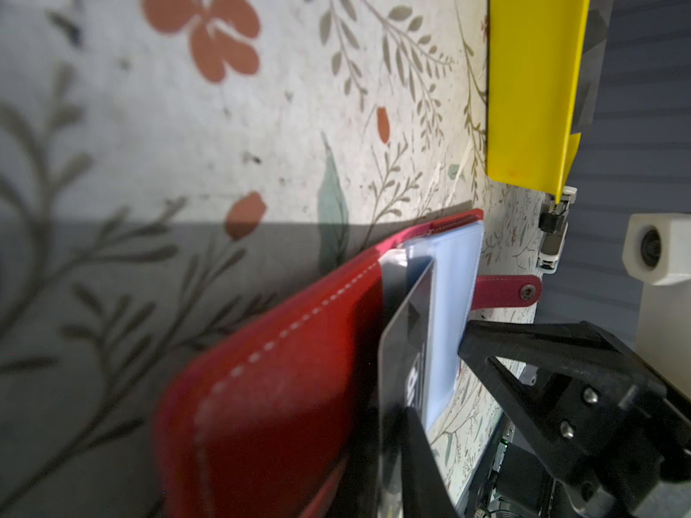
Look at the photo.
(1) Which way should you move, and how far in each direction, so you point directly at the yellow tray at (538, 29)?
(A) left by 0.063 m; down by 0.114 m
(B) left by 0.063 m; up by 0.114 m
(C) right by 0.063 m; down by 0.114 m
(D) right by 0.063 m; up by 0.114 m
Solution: D
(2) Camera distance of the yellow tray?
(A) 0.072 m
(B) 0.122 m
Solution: B
